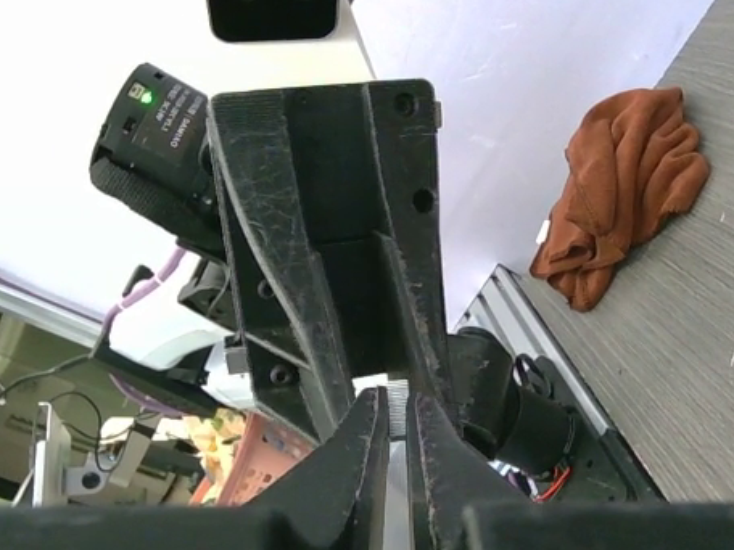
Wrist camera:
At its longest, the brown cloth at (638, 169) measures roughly 21 cm.
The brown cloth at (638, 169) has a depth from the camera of 53 cm.
